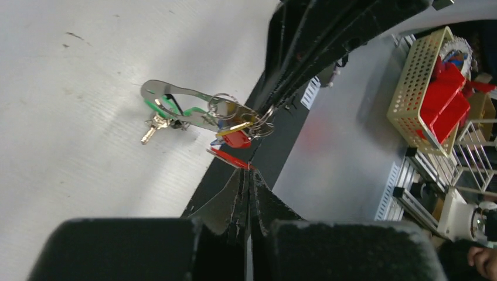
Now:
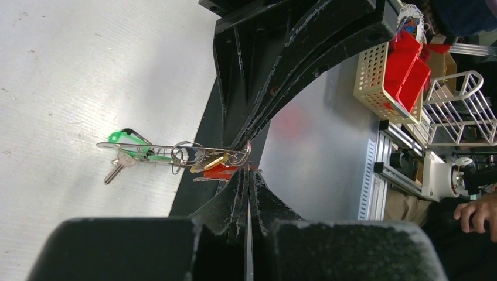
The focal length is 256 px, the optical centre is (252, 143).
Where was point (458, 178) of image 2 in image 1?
[479, 221]
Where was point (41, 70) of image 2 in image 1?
[116, 33]
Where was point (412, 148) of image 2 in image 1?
[436, 181]
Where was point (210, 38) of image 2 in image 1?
[264, 34]
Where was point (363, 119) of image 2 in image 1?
[392, 142]
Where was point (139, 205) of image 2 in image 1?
[171, 172]
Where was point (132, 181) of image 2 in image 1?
[170, 148]
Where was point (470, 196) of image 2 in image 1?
[488, 243]
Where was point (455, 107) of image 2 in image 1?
[486, 154]
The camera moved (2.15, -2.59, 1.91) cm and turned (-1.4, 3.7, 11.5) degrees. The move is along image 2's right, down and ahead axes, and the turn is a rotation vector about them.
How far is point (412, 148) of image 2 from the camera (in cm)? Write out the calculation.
Match in image 1: (436, 181)
Lens distortion: small
With the camera's turn undone = (436, 181) rotated by (1.4, -3.7, -11.5) degrees = (415, 139)
Parallax in y = 139 - 148 = -9 px, too small to triangulate
Depth by eye ≈ 76.4 cm
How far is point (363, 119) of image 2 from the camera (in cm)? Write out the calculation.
Match in image 1: (392, 142)
Lens distortion: small
With the camera's turn undone = (392, 142) rotated by (1.4, -3.7, -11.5) degrees = (368, 110)
Parallax in y = 110 - 119 = -9 px, too small to triangulate
Depth by eye ≈ 66.8 cm
